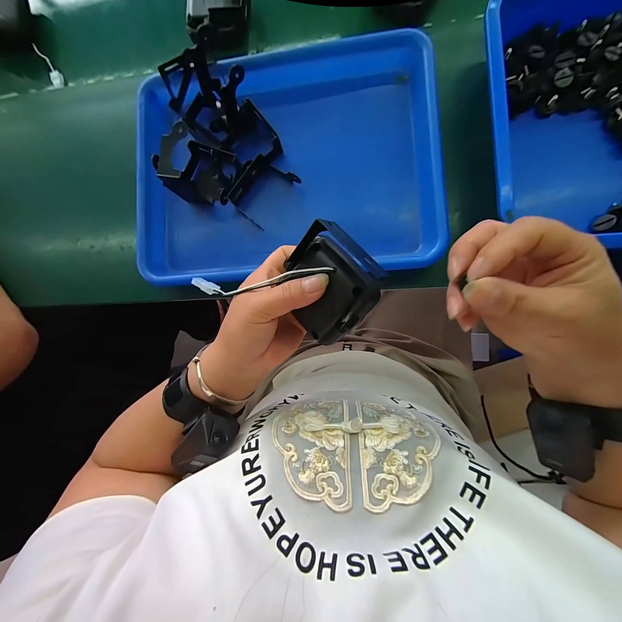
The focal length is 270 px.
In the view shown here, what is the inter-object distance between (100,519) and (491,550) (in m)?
0.26

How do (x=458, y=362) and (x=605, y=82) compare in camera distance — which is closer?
(x=605, y=82)

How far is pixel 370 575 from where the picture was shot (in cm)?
14.6

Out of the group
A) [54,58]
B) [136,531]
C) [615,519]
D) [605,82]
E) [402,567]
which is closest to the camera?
[402,567]

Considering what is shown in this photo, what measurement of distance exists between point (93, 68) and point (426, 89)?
1.478 feet

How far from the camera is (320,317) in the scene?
0.20 metres

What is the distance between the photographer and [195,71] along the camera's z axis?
0.28m

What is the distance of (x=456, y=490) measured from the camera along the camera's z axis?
0.18m

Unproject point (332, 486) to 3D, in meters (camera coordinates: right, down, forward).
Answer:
(0.016, 0.126, 0.191)

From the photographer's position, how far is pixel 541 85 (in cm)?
26.4

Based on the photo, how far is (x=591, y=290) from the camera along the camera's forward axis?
0.15 meters

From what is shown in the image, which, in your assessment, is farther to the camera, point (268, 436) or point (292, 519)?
point (268, 436)

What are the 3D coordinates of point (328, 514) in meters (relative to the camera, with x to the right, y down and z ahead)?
(0.012, 0.138, 0.179)

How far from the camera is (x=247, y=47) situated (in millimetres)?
347

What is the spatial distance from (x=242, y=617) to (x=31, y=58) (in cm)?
67.4

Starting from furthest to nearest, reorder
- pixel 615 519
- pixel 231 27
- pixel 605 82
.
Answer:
pixel 231 27
pixel 605 82
pixel 615 519

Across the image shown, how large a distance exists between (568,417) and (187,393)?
0.938 feet

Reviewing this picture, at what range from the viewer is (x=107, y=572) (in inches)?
5.76

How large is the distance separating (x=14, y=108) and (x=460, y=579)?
696 mm

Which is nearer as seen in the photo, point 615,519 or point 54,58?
point 615,519

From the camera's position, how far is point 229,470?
0.630 feet

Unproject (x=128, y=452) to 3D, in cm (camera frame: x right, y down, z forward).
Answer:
(-17.0, 13.1, 24.7)

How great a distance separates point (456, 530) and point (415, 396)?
0.18 metres
